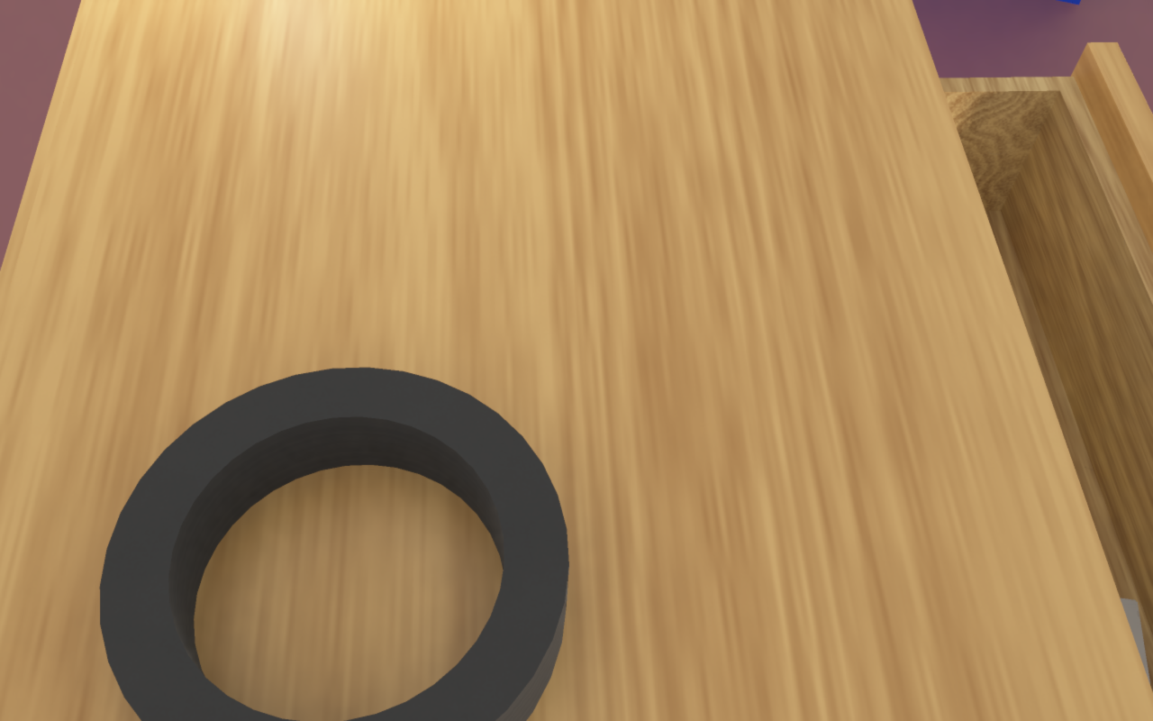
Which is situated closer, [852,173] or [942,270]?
[942,270]

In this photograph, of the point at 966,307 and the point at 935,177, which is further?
the point at 935,177

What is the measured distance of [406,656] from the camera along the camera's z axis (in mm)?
275

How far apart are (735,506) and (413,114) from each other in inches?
6.82

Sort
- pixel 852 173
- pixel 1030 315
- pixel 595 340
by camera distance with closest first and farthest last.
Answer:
pixel 595 340 → pixel 852 173 → pixel 1030 315

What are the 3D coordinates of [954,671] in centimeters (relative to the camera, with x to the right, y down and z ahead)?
(9.1, 7.5, 27.8)

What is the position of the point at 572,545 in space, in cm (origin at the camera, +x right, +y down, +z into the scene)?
(-0.1, 4.7, 29.3)

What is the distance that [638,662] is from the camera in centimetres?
27.6

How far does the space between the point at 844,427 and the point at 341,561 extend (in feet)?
0.458

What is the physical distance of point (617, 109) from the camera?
0.386 m

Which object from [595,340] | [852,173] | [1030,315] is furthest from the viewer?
[1030,315]

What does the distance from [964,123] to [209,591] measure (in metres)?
0.340

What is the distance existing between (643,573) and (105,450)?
0.146 metres

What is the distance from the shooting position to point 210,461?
276 mm

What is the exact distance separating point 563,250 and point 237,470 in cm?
12.1

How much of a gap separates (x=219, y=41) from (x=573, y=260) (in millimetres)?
156

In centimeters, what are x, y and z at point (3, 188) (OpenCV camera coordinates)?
(-90.0, -26.9, 179.9)

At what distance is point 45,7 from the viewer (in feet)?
6.725

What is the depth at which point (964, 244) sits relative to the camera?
1.171 ft

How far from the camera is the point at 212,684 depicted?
0.245 m

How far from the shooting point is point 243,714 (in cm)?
24.2

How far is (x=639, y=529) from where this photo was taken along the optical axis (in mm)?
297
